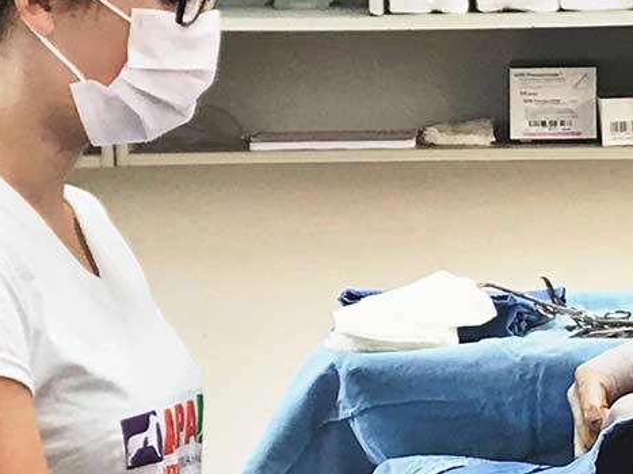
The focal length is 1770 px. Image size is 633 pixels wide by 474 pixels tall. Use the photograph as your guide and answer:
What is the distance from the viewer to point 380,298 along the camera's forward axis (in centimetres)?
172

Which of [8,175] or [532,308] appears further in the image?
[532,308]

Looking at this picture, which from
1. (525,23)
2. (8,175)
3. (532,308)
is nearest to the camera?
(8,175)

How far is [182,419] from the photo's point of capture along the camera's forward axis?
3.96 feet

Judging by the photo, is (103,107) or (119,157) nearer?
(103,107)

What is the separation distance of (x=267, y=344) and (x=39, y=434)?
1.63 meters

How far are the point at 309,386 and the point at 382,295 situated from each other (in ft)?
0.59

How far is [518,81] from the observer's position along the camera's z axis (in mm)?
2480

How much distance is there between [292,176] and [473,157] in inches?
12.0

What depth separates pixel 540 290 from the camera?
96.8 inches

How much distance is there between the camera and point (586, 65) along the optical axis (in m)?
2.50

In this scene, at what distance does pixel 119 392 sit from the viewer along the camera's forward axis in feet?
3.78

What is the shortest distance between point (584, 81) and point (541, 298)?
2.20ft

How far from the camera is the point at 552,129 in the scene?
8.13 ft

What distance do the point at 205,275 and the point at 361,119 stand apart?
336mm

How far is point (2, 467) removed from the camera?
103cm

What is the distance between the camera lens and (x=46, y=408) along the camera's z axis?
1.12m

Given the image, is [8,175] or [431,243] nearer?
[8,175]

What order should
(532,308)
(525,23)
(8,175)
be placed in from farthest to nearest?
(525,23), (532,308), (8,175)

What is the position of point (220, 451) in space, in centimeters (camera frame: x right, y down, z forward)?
(-15, 34, 278)

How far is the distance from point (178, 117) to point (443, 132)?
1243 millimetres

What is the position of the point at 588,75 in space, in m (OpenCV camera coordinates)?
(0.38, -0.23, 2.46)

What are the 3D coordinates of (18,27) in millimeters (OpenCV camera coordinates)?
(-199, -140, 1222)
